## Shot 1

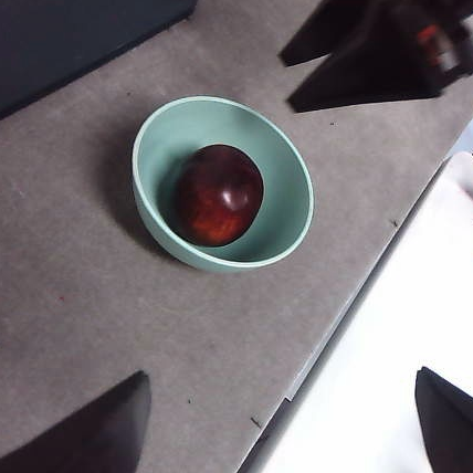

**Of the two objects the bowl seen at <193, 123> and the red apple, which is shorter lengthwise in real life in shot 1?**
the red apple

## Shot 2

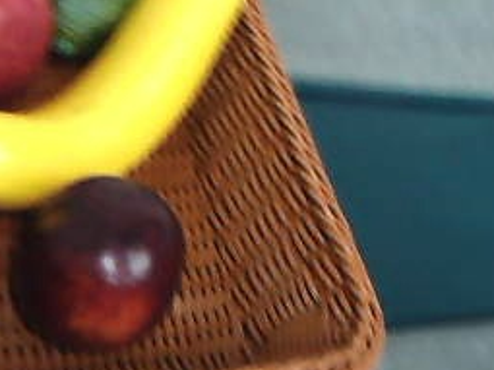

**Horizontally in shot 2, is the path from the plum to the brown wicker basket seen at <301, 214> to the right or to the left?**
right

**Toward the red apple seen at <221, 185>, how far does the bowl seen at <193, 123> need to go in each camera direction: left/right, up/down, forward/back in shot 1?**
right: 0.02 m, down: 0.05 m, back: 0.03 m

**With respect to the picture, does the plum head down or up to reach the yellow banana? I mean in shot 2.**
up

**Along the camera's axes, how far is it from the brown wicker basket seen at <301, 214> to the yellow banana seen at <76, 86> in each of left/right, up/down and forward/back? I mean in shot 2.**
left: 0.09 m, up: 0.05 m, back: 0.01 m

